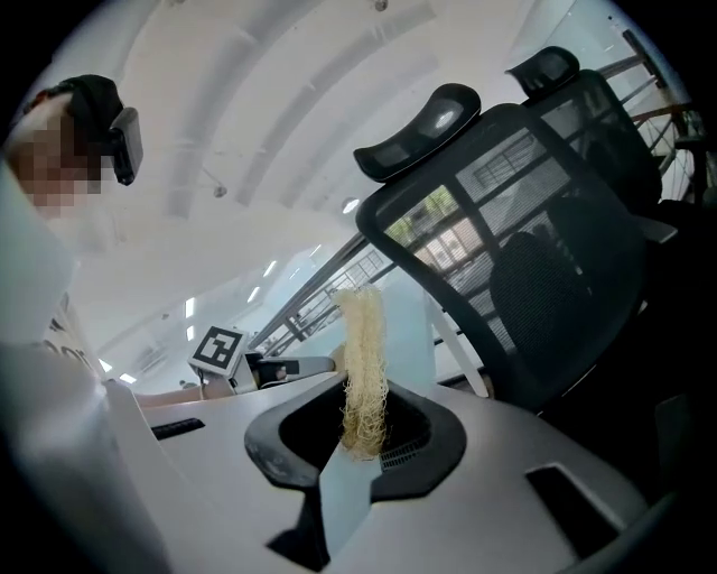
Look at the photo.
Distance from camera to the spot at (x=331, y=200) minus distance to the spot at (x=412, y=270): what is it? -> It's 4.75 meters deeper.
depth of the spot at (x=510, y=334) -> I'd say 0.21 meters.
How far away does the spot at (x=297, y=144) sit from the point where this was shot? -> It's about 2.66 meters away.
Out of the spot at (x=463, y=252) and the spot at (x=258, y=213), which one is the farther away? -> I think the spot at (x=258, y=213).
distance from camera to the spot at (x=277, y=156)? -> That's 2.63 meters.
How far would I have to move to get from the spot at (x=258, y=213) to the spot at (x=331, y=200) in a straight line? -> About 2.48 meters apart.
